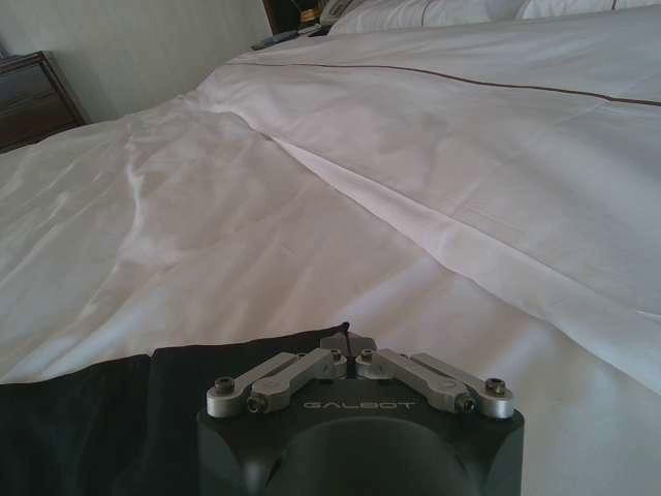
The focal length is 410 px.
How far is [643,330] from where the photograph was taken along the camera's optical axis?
18.9cm

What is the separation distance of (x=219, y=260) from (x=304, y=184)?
0.528 ft

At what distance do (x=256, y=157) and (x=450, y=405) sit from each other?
1.714ft

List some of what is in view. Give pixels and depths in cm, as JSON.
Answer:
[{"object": "black cloth", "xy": [103, 413], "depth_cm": 27.0}]

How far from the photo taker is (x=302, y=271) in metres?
0.339

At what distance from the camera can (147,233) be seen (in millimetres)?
493

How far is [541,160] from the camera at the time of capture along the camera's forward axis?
0.961 ft

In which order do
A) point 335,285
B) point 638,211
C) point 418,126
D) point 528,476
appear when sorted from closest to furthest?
1. point 528,476
2. point 638,211
3. point 335,285
4. point 418,126

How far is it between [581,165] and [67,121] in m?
2.922

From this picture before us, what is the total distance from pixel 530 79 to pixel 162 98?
317.8 cm

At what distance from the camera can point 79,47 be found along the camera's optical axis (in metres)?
2.729

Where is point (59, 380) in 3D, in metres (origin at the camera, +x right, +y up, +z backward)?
(-0.212, -0.103, -0.318)

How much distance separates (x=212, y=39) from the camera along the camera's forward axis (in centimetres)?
306.6

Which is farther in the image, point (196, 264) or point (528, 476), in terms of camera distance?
point (196, 264)

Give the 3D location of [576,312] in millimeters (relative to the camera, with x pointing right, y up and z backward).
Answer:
(132, -33, -213)

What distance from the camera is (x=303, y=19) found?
83.02 inches

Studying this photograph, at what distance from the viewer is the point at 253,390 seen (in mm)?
124
